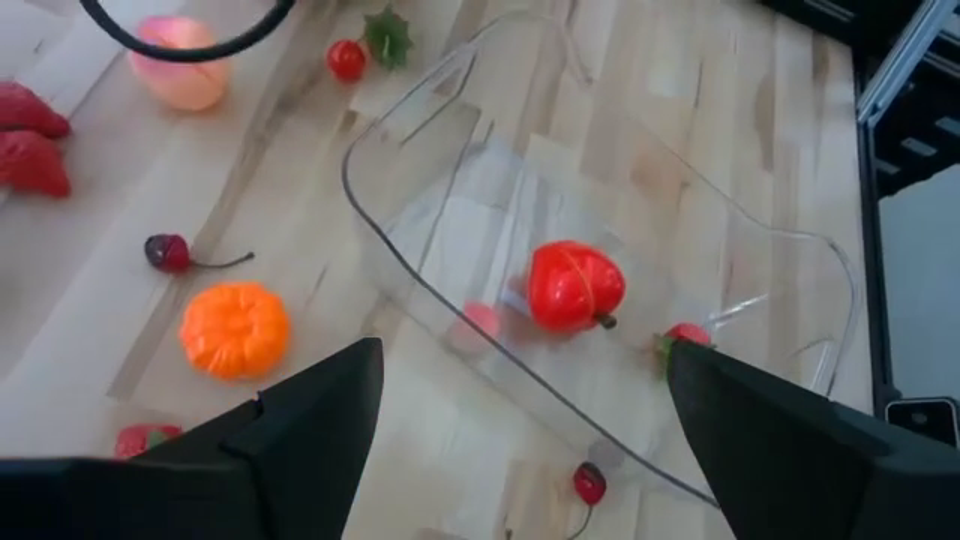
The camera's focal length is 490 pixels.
Operator: Project the centers of the produce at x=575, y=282 and the orange toy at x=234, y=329 onto the image's horizontal axis. Which end of the resulting interval, right or left, comes from the produce?
Robot: right
Operator: Which side of the orange toy do I nudge, left or right, so it ends up closer to the middle of the image?
Robot: left
Operator: Suppose the red fruit at x=32, y=165 gets flicked horizontally so it leaves the picture as soon as possible. Does it go left or right?
Robot: left
Operator: If the red fruit at x=32, y=165 and the produce swapped places, would the red fruit at x=32, y=165 end up farther left in the picture?
Robot: no
